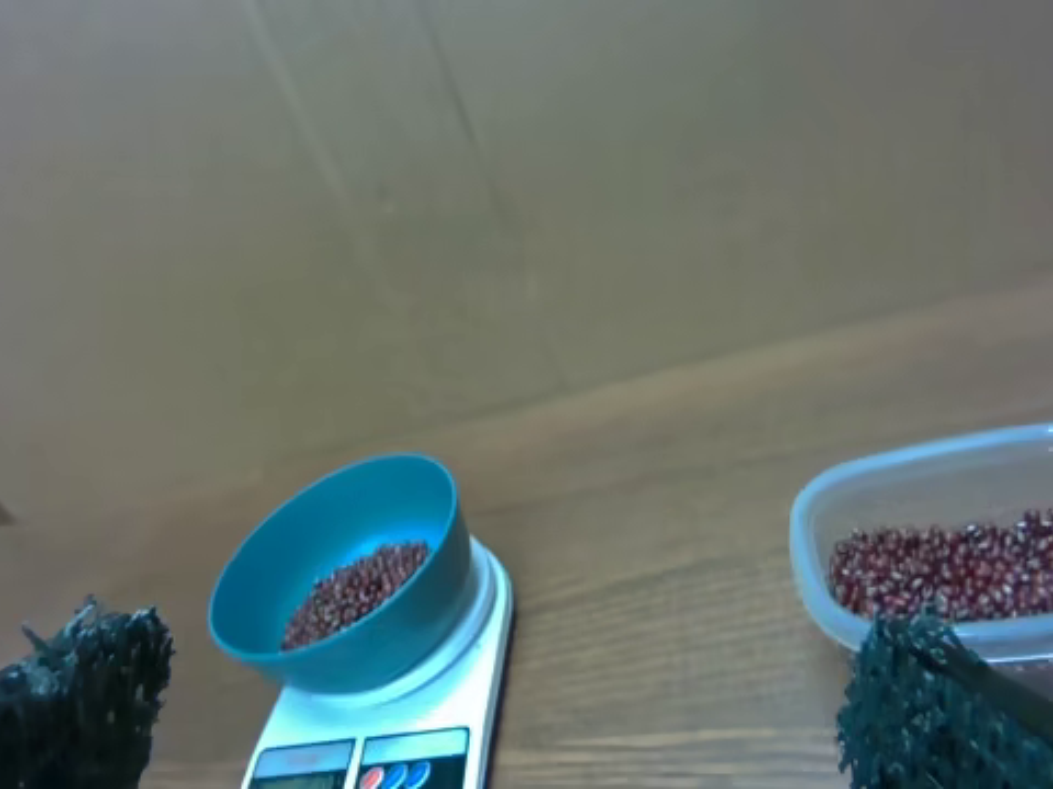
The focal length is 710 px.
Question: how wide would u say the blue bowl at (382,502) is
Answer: 15.5 centimeters

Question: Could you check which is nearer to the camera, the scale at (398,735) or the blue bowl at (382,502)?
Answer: the scale

